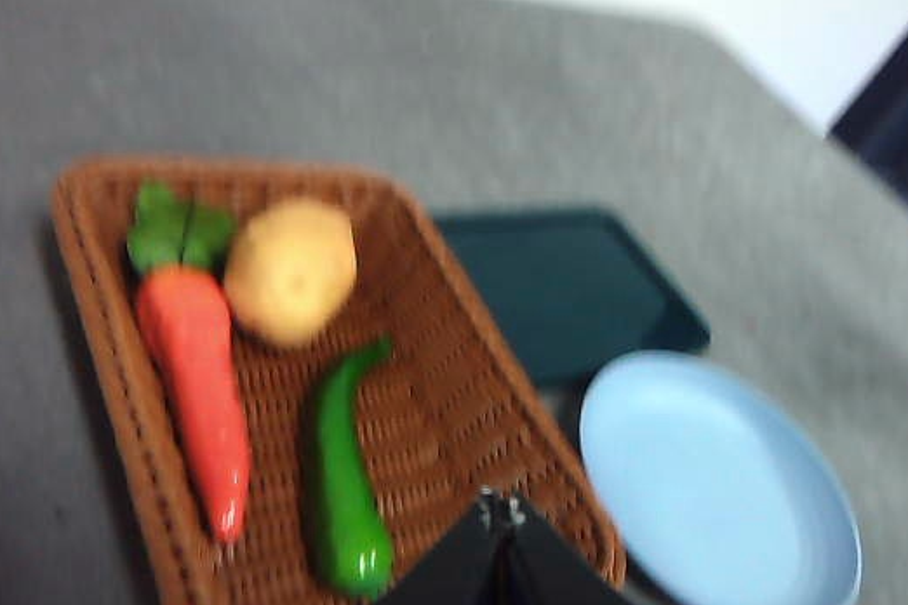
If the robot must leave behind whichever item appears nearer the top of the photo, which of the yellow-brown potato or the dark-green pepper located at [341, 482] does it take? Answer: the dark-green pepper
Plotting raw top-origin pixel (x, y) centers on a standard y-up chart, which point sits nearer the chart's top, the dark-green pepper located at [341, 482] or the yellow-brown potato? Answer: the dark-green pepper
Would turning the camera left swing it away from or toward the yellow-brown potato? Answer: toward
To reach the yellow-brown potato from the image centre, should the gripper move away from or towards the image's right edge? Answer: away from
If the two vertical halves of the frame changed places, would the part of the brown wicker basket located at [126, 445] be found to the right of the centre line? Answer: yes
